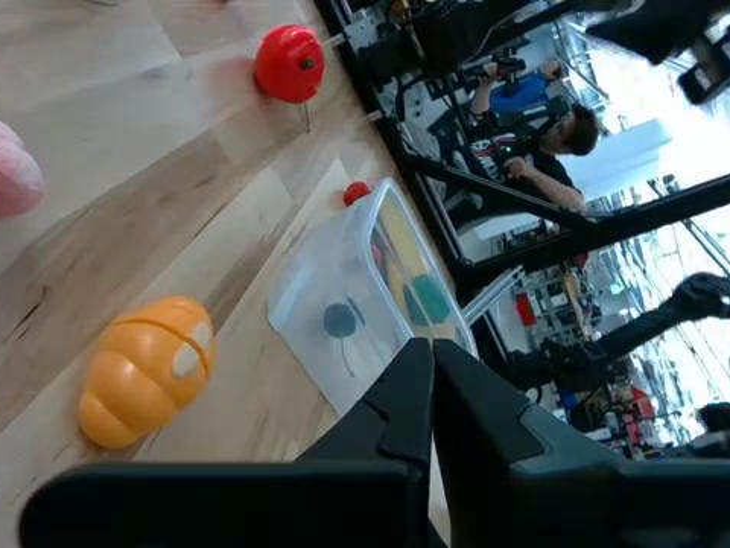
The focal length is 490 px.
Side to side, the width of the orange toy pumpkin at (152, 360) is about 42 mm.
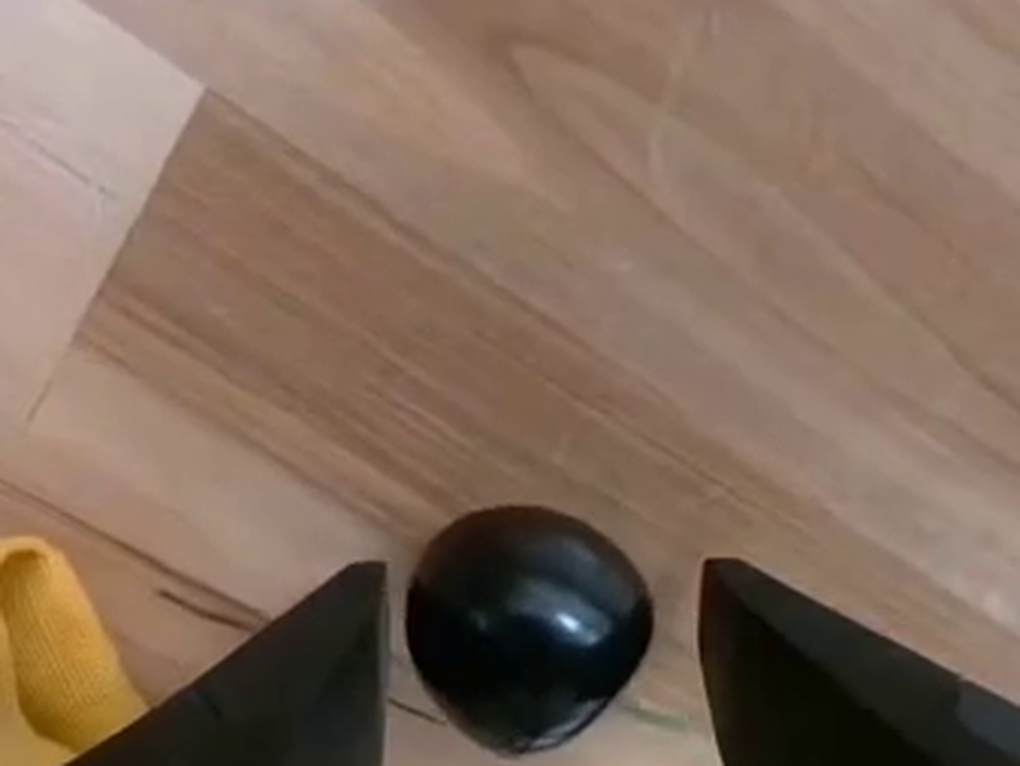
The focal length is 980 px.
Side to side, the width of the dark cherry at (529, 610) is about 27 mm.
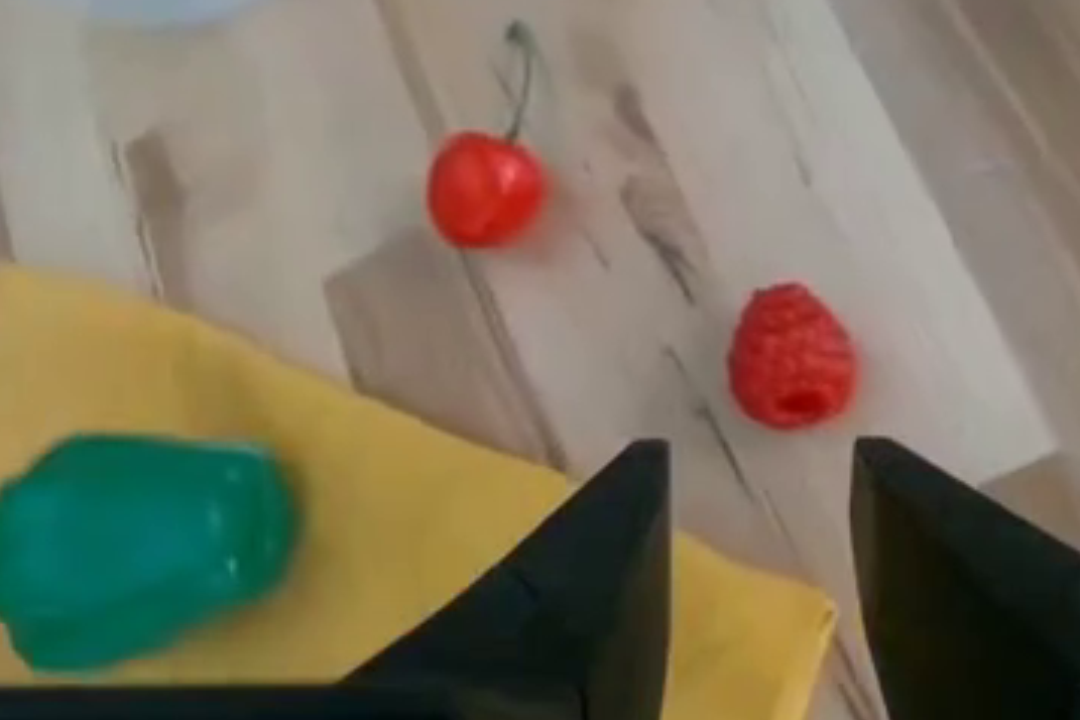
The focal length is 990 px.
Side to side, the width of the red raspberry at (794, 355) is about 22 mm.
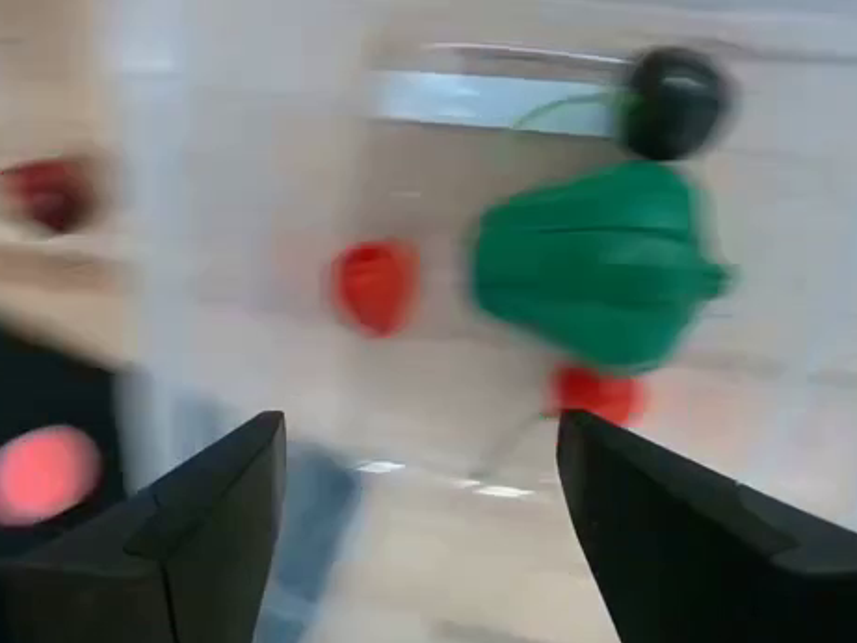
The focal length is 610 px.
Side to side, the width of the green toy pepper at (593, 268) is about 47 mm.
